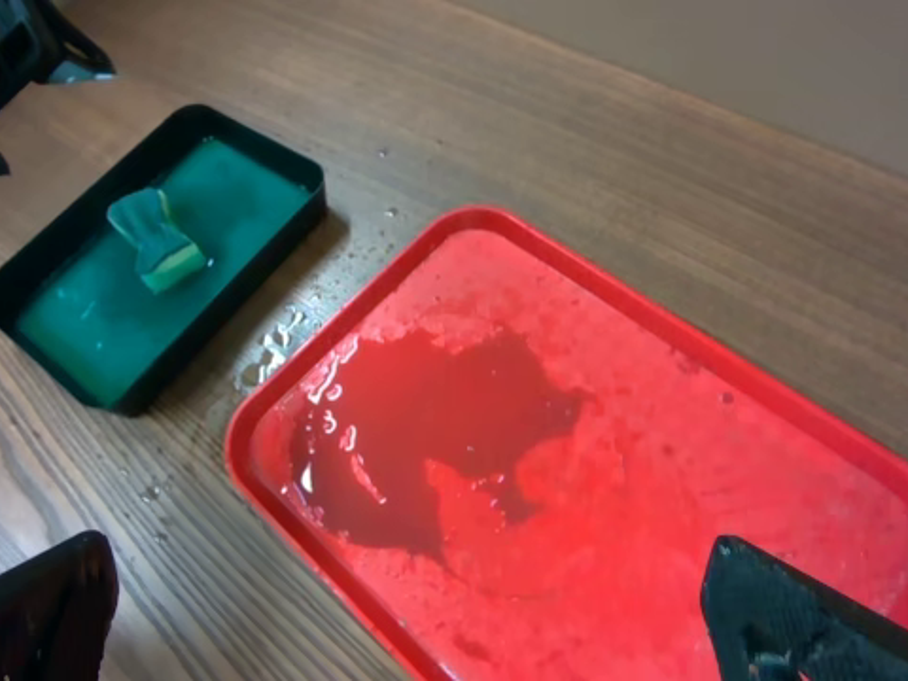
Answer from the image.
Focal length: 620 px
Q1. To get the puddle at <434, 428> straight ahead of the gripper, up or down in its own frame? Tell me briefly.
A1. Shift down.

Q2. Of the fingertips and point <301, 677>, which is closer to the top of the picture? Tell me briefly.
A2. The fingertips are closer to the top edge than point <301, 677>.

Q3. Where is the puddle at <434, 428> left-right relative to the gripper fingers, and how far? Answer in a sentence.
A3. For the fingers to line up with the puddle at <434, 428>, the hand should shift 1.6 centimeters right.

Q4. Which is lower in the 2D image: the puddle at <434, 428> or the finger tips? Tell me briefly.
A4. The finger tips are lower in the 2D image.

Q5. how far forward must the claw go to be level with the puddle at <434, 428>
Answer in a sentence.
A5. The approach depth from the fingertips to the puddle at <434, 428> is about 30.4 centimeters.

